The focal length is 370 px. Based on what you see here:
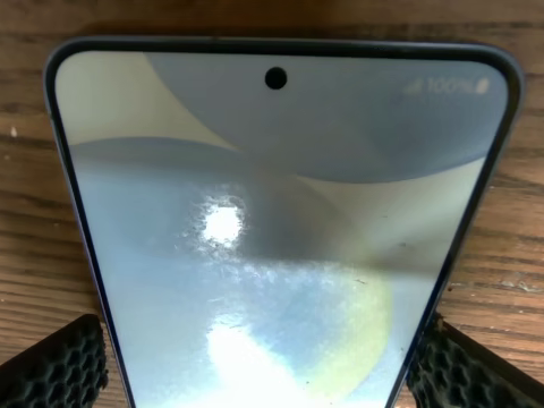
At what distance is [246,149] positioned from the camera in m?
0.068

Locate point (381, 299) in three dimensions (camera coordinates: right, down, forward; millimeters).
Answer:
(25, 22, 86)

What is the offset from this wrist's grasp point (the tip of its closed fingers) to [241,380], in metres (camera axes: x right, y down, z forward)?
(0.000, 0.014, 0.005)

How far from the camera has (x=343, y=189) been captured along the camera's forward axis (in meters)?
0.073

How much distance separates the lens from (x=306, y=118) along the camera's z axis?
66 millimetres

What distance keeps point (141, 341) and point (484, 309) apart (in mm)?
89

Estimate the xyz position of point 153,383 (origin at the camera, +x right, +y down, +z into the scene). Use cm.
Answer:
(-3.4, 5.1, 10.1)

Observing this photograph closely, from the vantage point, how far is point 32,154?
0.072m

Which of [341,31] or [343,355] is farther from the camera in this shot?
[343,355]

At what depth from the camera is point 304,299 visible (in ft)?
0.282

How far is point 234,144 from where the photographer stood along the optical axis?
0.068 meters

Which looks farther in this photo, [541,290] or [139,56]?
[541,290]

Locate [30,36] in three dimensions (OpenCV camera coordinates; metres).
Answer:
(-0.042, -0.029, 0.060)

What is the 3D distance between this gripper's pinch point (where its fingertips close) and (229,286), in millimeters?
19

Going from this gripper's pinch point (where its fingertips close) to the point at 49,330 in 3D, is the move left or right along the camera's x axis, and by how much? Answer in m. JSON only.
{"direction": "left", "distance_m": 0.055}

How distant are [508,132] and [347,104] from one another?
3.1 cm

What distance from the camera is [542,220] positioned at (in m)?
0.083

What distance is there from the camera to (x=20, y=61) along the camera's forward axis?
6.3cm

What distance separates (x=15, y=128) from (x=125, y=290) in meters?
0.042

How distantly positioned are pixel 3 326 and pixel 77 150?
0.068m

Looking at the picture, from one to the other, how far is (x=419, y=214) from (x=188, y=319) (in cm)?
5.8

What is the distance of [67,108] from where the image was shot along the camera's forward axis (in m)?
0.065

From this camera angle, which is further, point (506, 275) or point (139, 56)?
point (506, 275)

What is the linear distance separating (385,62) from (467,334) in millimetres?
79
